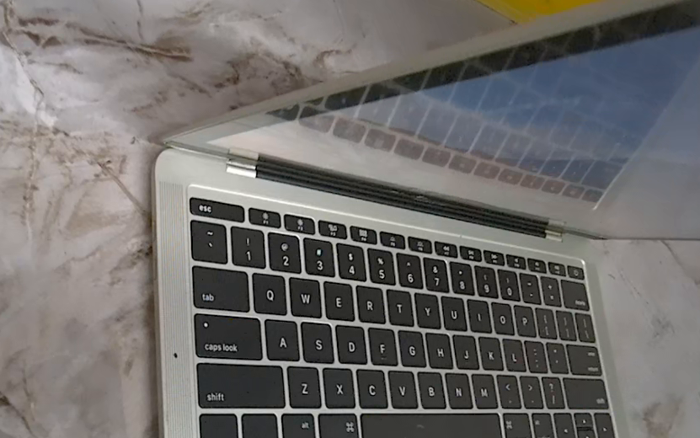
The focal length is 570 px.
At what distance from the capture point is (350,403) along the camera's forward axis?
250mm

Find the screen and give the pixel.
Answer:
(689, 104)

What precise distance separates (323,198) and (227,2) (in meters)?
0.098

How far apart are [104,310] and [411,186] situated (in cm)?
15.3

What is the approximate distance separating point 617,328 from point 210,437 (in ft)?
1.026

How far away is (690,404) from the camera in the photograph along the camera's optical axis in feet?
1.505

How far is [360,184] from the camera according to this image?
11.01 inches

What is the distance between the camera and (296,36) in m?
0.308

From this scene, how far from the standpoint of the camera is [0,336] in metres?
0.162

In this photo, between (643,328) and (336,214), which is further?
(643,328)

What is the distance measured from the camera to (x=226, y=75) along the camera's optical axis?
268 mm

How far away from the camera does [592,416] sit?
1.222 ft

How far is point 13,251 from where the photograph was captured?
0.175 metres

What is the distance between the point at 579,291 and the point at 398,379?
174mm

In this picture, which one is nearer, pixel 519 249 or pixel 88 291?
pixel 88 291

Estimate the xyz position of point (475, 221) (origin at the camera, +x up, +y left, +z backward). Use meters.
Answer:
(-0.004, -0.064, -0.353)

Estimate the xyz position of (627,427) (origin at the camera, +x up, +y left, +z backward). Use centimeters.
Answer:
(-12.3, -16.3, -39.9)

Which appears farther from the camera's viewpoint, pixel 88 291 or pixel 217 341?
pixel 217 341
